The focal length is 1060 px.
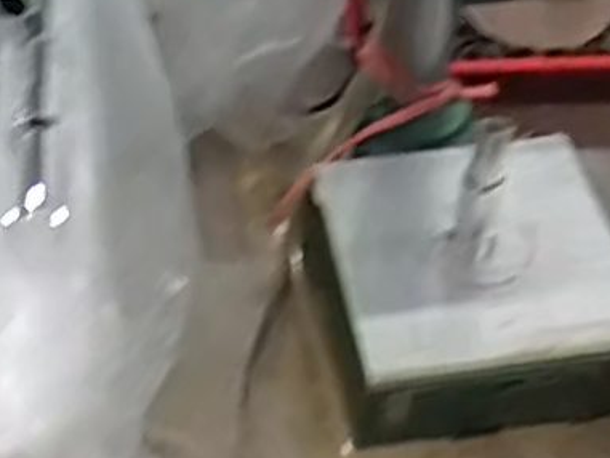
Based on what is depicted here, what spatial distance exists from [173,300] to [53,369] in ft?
0.161

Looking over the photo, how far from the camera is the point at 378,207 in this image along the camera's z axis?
479mm

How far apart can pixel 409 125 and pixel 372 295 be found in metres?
0.109

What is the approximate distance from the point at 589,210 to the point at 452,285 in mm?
79

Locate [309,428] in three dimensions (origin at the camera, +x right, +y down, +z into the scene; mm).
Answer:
(2, 85, 452)

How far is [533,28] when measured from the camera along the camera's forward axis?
343 millimetres

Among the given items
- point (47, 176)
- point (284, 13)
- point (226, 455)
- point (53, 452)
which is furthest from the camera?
point (284, 13)

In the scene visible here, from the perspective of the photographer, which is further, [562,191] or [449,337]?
[562,191]

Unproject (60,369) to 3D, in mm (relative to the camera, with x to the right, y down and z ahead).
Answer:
(-78, 45, 333)

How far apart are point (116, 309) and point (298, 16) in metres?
0.226

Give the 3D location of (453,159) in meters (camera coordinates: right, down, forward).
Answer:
(0.067, -0.032, 0.485)

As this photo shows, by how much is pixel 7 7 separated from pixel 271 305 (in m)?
0.176

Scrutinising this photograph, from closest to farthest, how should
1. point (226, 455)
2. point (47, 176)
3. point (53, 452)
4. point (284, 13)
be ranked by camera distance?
point (53, 452) → point (47, 176) → point (226, 455) → point (284, 13)

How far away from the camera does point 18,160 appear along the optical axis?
0.406 m

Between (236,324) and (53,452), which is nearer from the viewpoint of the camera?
(53,452)

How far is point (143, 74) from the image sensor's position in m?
0.422

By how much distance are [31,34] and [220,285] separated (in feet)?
0.472

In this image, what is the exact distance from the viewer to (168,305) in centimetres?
35.9

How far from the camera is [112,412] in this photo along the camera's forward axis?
32.8 cm

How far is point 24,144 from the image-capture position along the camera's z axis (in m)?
0.410

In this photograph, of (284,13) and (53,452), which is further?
(284,13)

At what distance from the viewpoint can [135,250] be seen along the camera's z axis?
0.375 metres

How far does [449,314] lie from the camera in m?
0.444
